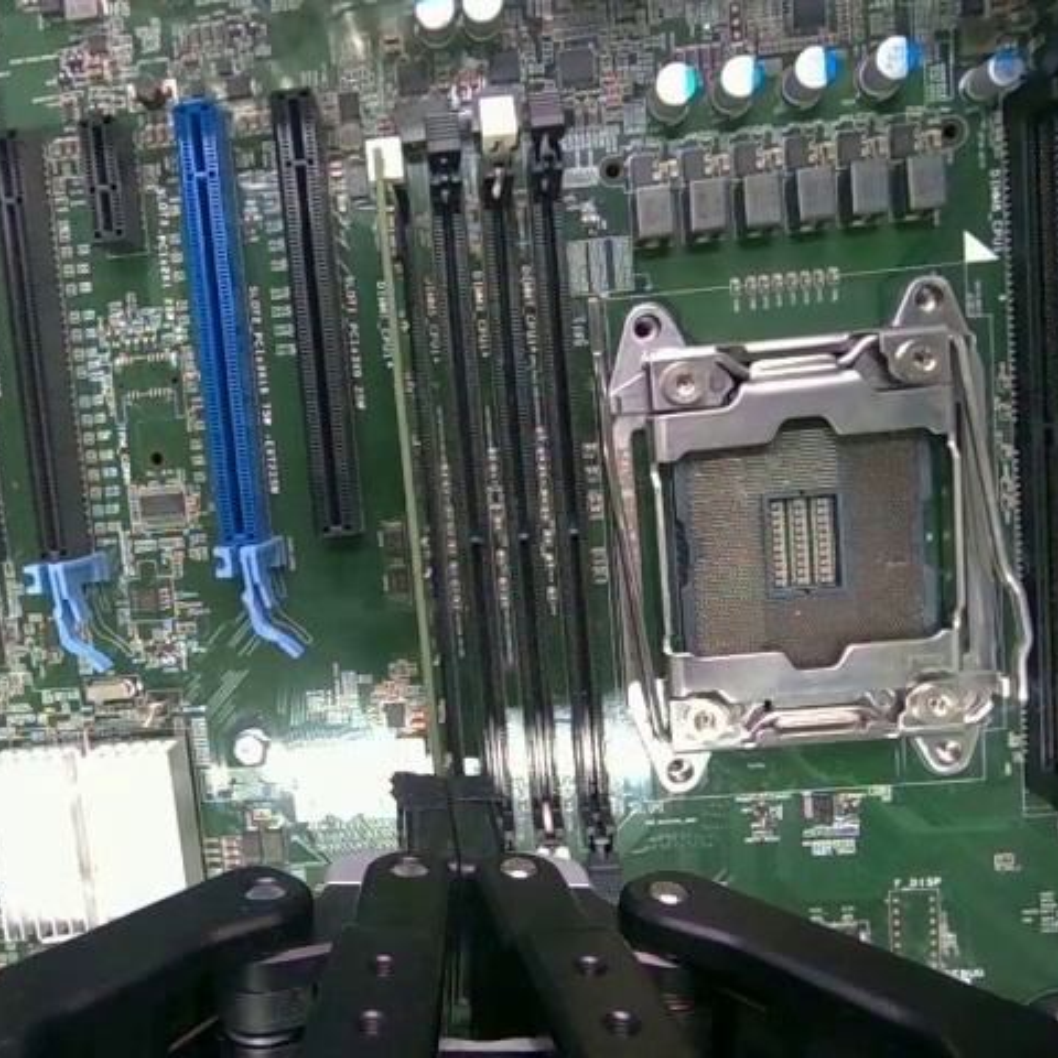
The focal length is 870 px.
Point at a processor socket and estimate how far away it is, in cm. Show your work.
Pixel: (821, 585)
Opposite edges: (800, 338), (835, 740)
Size in the image = sqrt((835 - 800)^2 + (740 - 338)^2) = 404 px
Physical size: about 8.3 cm
Distance = focal length * physical size / size in the image = 870 * 8.3 / 404 = 17.9 cm
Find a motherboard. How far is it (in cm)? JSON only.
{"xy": [283, 406], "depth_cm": 18.7}
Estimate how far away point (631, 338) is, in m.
0.18
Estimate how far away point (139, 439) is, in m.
0.19
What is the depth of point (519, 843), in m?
0.19
